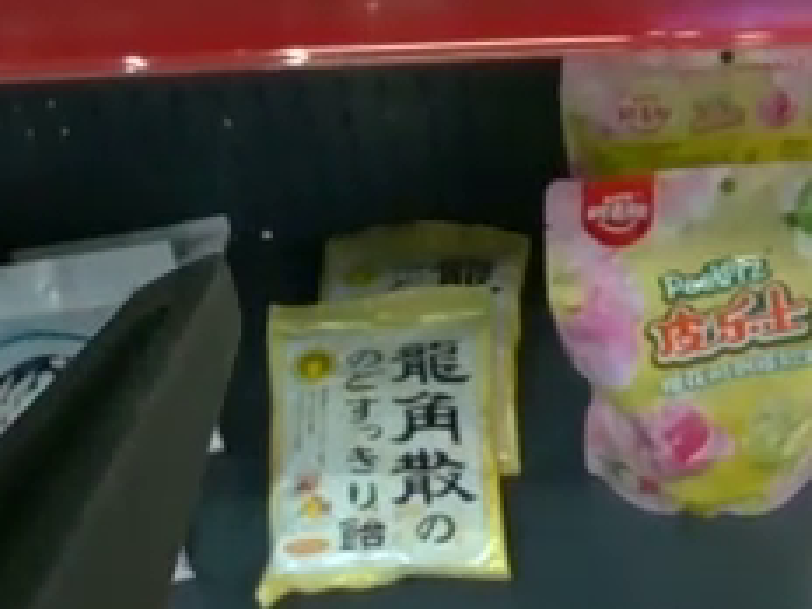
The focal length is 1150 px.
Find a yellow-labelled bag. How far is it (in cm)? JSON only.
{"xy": [383, 358], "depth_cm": 65.9}
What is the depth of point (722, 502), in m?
0.641
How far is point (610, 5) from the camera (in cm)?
28.0
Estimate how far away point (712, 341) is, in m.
0.562
